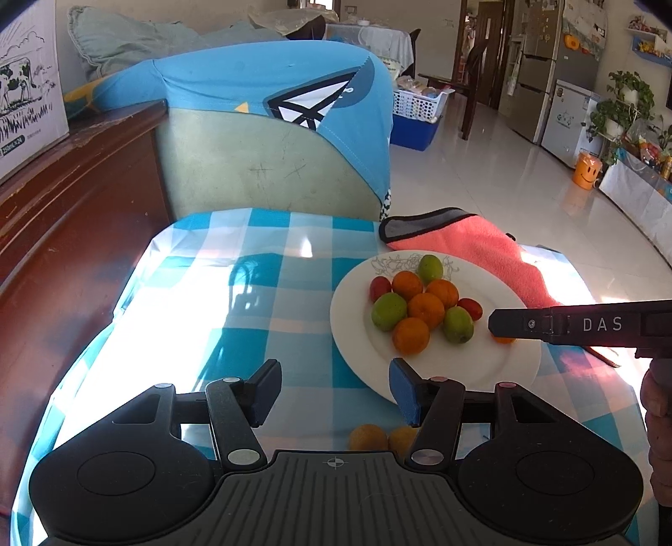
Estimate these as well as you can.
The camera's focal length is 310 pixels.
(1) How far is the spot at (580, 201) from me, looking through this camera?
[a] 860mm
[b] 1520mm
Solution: b
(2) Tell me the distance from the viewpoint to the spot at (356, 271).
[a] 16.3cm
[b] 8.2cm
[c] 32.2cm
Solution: c
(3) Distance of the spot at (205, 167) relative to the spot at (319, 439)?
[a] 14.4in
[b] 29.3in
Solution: a
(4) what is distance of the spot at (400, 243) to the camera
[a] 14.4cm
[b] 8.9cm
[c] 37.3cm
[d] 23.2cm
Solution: c
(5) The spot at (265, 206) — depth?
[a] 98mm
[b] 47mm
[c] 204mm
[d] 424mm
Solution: d
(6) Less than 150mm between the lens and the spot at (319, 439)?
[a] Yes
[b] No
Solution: b
